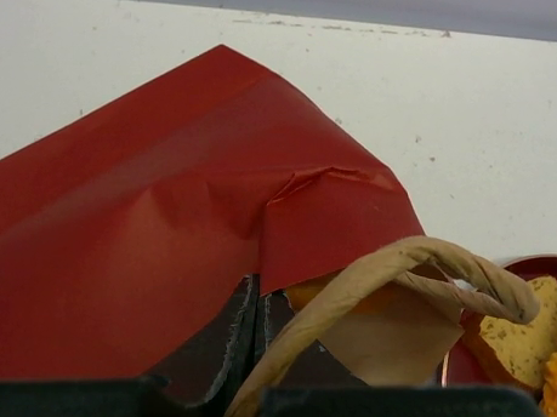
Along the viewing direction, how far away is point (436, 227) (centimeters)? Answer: 46 cm
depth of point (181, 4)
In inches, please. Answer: 22 in
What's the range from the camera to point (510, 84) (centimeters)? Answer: 59 cm
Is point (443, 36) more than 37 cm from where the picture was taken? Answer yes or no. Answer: yes
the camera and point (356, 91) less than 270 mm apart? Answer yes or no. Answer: no
